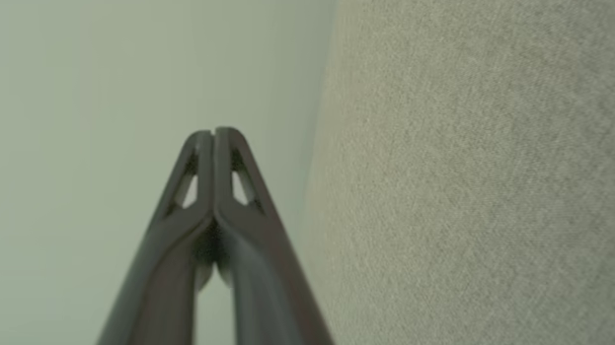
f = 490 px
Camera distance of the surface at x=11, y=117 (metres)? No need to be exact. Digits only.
0.68
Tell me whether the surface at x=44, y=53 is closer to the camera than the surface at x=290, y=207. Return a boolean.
true
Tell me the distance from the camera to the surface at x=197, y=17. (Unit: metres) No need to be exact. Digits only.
0.66
